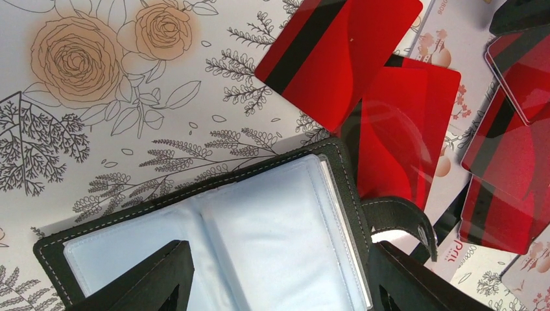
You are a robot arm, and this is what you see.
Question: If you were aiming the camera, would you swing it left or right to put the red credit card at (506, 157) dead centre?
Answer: right

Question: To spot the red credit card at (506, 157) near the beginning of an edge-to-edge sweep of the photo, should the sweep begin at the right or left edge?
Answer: right

